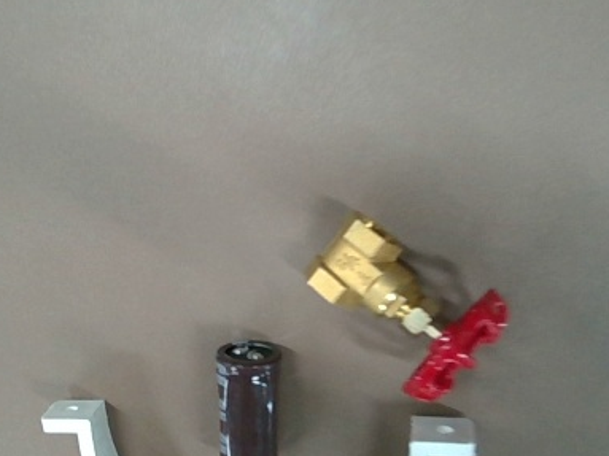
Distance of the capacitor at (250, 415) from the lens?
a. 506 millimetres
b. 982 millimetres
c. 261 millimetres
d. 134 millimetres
c.
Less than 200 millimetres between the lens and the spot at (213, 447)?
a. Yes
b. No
b.
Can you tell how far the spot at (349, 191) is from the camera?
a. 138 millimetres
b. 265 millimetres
b.
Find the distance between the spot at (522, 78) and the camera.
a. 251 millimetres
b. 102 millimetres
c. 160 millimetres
a.
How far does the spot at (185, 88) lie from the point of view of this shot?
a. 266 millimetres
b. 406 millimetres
a.
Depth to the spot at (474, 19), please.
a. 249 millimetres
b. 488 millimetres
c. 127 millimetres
a.
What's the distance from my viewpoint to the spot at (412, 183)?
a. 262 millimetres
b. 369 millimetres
a.
